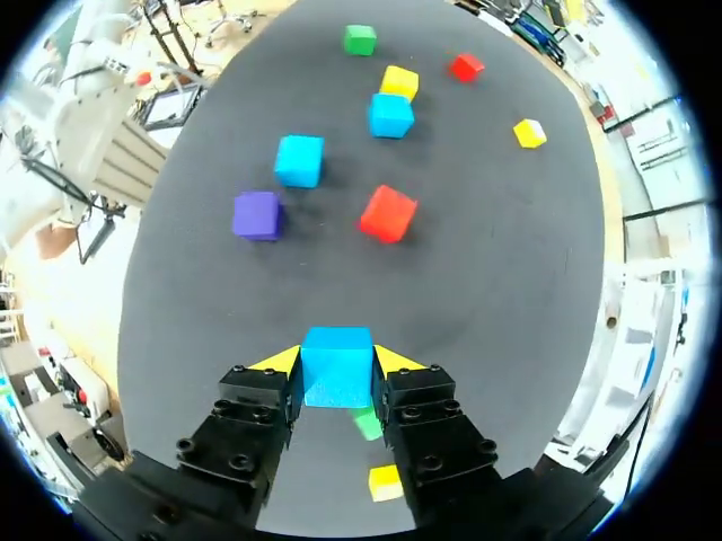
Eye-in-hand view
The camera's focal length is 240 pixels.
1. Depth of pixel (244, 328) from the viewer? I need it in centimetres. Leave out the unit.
17.6
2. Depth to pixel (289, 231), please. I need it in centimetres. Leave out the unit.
18.3
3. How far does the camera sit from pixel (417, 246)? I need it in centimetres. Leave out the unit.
19.2
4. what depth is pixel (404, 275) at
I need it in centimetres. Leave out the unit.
19.0
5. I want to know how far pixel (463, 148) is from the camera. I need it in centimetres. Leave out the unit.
20.3
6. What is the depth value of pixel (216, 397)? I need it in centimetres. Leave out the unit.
16.9
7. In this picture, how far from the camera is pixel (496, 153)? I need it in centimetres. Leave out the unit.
20.8
